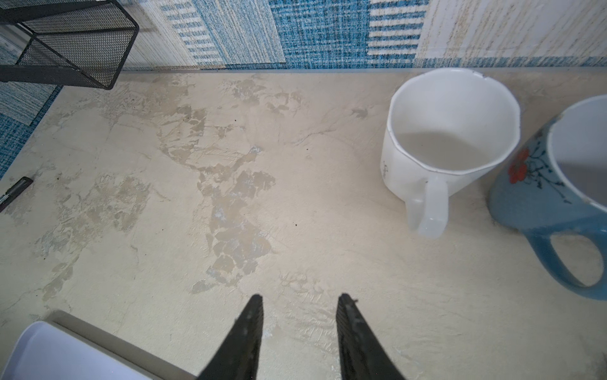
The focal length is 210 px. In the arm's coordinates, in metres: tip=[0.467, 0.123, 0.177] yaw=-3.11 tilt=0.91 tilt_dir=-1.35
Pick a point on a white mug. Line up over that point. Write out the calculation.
White mug: pixel (454, 116)
Going straight down, the gripper lands at: (332, 297)
Error right in the image ~ 0.129 m
Error up in the image ~ 0.141 m
Image right, in the arm's axes = (cos(yaw), sin(yaw)) = (cos(-3.11), sin(-3.11)) = (-1.000, -0.032)
Image up, in the arm's axes = (-sin(yaw), cos(yaw)) = (0.032, -1.000)
Move = error right * image right + error up * image up = 0.129 * (-1.000, -0.032) + 0.141 * (0.032, -1.000) = (-0.124, -0.145) m
New position = tip + move = (0.467, 0.123) + (-0.124, -0.145) = (0.343, -0.022) m
Length of the move = sqrt((-0.124)**2 + (-0.145)**2) = 0.191 m
Lined up before the move (within 0.02 m)? 0.191 >= 0.02, so no
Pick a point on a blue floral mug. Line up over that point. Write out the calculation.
Blue floral mug: pixel (548, 190)
Going straight down, the gripper lands at: (332, 297)
Error right in the image ~ 0.158 m
Error up in the image ~ 0.062 m
Image right, in the arm's axes = (cos(yaw), sin(yaw)) = (cos(-3.11), sin(-3.11)) = (-1.000, -0.032)
Image up, in the arm's axes = (-sin(yaw), cos(yaw)) = (0.032, -1.000)
Move = error right * image right + error up * image up = 0.158 * (-1.000, -0.032) + 0.062 * (0.032, -1.000) = (-0.156, -0.067) m
New position = tip + move = (0.467, 0.123) + (-0.156, -0.067) = (0.311, 0.056) m
Length of the move = sqrt((-0.156)**2 + (-0.067)**2) = 0.170 m
Lined up before the move (within 0.02 m)? 0.170 >= 0.02, so no
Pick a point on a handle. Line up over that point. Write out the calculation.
Handle: pixel (428, 205)
Going straight down, the gripper lands at: (332, 297)
Error right in the image ~ 0.081 m
Error up in the image ~ 0.056 m
Image right, in the arm's axes = (cos(yaw), sin(yaw)) = (cos(-3.11), sin(-3.11)) = (-1.000, -0.032)
Image up, in the arm's axes = (-sin(yaw), cos(yaw)) = (0.032, -1.000)
Move = error right * image right + error up * image up = 0.081 * (-1.000, -0.032) + 0.056 * (0.032, -1.000) = (-0.079, -0.059) m
New position = tip + move = (0.467, 0.123) + (-0.079, -0.059) = (0.388, 0.064) m
Length of the move = sqrt((-0.079)**2 + (-0.059)**2) = 0.099 m
Lined up before the move (within 0.02 m)? 0.099 >= 0.02, so no
